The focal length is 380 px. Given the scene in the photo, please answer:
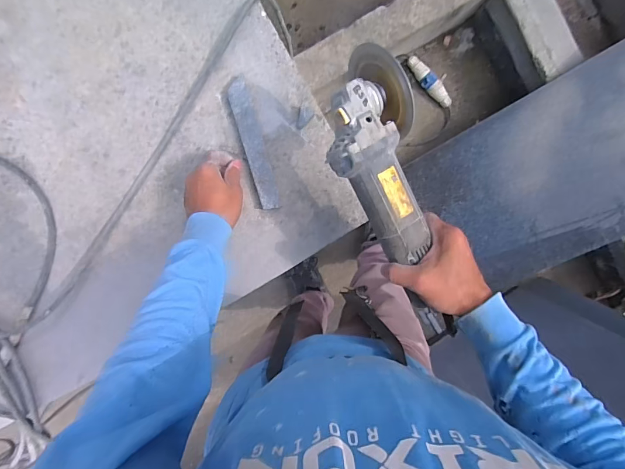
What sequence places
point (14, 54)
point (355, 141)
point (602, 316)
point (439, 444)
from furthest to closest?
point (602, 316)
point (14, 54)
point (355, 141)
point (439, 444)

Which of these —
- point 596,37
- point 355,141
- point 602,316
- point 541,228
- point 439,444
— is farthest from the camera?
point 596,37

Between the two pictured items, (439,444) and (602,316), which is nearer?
(439,444)

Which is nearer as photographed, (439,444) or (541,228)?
(439,444)

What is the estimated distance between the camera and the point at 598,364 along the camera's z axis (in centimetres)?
91.6

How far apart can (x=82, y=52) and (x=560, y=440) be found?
76.1 cm

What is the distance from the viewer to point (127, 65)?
1.865ft

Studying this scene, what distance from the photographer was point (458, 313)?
0.403 metres

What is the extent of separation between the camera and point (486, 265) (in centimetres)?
135.8

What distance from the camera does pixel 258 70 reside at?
572 mm

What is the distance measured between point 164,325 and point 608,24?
1.740m

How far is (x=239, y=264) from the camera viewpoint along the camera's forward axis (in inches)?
23.01

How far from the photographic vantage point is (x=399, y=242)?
419mm

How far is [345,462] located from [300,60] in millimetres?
1101

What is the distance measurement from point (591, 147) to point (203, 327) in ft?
4.190

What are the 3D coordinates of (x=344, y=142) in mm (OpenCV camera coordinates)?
(33, -96, 394)

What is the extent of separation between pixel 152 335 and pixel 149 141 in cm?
33.1

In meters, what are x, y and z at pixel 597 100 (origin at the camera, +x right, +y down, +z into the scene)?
(0.839, -0.394, 1.117)

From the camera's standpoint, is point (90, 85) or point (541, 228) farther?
point (541, 228)

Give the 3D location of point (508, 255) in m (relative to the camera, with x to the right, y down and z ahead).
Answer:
(0.670, 0.071, 1.292)

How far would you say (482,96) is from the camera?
4.380ft

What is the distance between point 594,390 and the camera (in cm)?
88.0

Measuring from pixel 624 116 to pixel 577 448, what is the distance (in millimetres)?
1162
